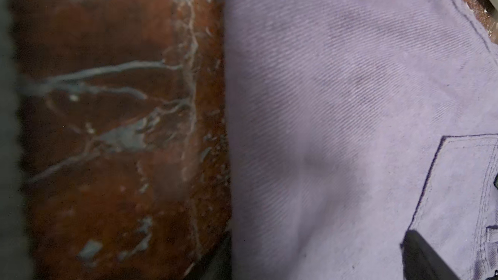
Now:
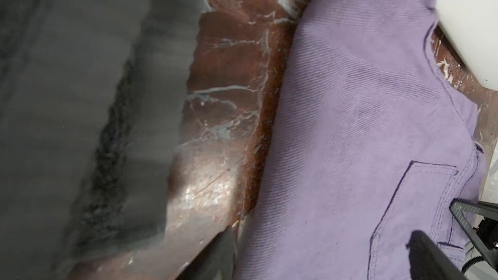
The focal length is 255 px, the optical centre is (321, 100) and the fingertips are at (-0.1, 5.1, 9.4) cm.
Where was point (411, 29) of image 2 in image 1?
out of view
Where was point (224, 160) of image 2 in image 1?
[144, 181]
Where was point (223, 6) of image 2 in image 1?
out of view
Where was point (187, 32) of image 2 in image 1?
out of view
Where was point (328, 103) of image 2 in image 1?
[303, 71]
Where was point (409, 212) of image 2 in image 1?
[448, 201]
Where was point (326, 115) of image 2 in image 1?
[303, 89]
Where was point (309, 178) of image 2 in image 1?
[298, 186]
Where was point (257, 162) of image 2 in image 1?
[209, 175]
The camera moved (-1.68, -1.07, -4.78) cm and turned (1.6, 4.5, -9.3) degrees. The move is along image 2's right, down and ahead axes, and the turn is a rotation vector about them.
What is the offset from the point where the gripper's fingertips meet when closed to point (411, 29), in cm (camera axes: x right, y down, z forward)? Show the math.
Same point in image 1: out of view, so can't triangulate
Depth ≈ 13.6 cm
Right of the camera ≈ 4.9 cm
Down from the camera ≈ -3.6 cm
Offset = (right, down, depth) - fingertips = (4.9, -3.6, 13.6) - (-0.1, 5.1, 9.4) = (5.0, -8.7, 4.2) cm
Between the fingers? no
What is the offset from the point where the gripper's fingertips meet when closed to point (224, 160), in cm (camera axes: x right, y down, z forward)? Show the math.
Same point in image 1: (144, 181)
Lens distortion: small
Without the rotation = (144, 181) rotated by (-1.6, -4.5, 9.3) degrees = (98, 161)
Disparity in x = 98 - 224 = -126 px
Pixels from centre = 98 - 321 = -223 px
Depth = (focal length · move right - pixels from centre · move ahead) / disparity = (255 · (-1.68) - (-223) · (-4.78)) / (-126) = (-428.4 - 1065.94) / (-126) = -1494.34 / (-126) = 11.9 cm
Right of the camera ≈ -4.5 cm
Down from the camera ≈ 2.6 cm
Offset = (right, down, depth) - fingertips = (-4.5, 2.6, 11.9) - (-0.1, 5.1, 9.4) = (-4.4, -2.5, 2.5) cm
Between the fingers? no
